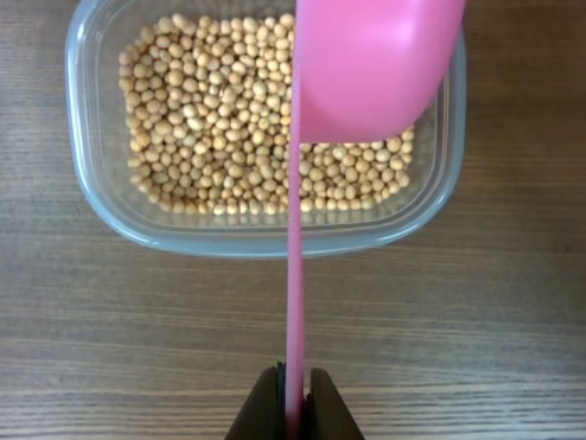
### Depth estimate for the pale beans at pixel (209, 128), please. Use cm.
22.6 cm

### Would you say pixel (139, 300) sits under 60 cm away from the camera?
yes

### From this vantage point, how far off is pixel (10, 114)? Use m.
0.252 m

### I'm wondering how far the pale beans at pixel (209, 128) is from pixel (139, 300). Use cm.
11.3 cm

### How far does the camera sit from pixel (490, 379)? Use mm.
279 mm

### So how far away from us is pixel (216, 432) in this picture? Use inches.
11.0 in

